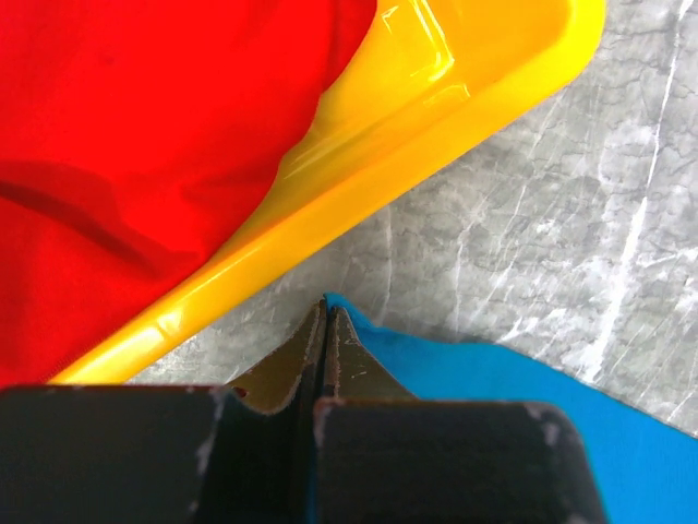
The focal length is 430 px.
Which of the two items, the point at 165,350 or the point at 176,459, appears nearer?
the point at 176,459

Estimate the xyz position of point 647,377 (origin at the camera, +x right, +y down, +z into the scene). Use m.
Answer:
(0.164, 0.061, 0.231)

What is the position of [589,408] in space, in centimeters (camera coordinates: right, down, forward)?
(12.9, 7.7, 22.5)

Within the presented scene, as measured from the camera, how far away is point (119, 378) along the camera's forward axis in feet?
0.354

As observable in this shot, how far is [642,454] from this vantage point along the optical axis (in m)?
0.241

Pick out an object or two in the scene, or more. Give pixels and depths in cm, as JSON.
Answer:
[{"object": "yellow tray", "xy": [468, 98], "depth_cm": 11.3}]

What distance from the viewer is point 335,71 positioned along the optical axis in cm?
14.4

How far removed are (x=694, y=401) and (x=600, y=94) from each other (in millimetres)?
185

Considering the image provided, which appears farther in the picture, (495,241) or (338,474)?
(495,241)

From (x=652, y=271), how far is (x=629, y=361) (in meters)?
0.050

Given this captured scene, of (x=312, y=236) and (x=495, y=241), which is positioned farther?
(x=495, y=241)

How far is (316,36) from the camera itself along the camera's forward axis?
0.130 meters

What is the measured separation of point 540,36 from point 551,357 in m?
0.153

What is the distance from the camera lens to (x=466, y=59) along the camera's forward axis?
0.161 meters

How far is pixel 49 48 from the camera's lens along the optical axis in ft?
0.402

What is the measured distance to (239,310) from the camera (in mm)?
176

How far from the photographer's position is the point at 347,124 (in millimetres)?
165

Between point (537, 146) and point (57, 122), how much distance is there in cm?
18.1
